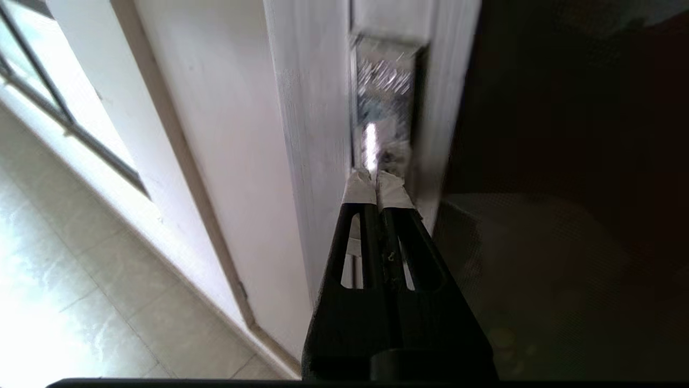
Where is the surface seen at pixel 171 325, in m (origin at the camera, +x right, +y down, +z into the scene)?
(-0.816, 0.609, 1.598)

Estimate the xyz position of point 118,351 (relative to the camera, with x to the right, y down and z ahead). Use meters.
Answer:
(-1.017, 0.702, 1.528)

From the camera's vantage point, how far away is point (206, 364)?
1463mm

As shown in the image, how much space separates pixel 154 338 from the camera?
155.9 cm

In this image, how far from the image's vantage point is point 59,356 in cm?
153.5

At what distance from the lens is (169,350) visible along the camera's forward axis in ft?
4.976

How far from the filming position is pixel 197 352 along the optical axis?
4.918ft

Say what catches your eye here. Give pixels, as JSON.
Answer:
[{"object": "shiny latch", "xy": [385, 87]}, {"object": "dark glass", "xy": [565, 135]}]

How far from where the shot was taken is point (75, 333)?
1.609 meters

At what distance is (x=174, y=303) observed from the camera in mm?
1677

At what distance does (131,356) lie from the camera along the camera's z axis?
4.944 feet
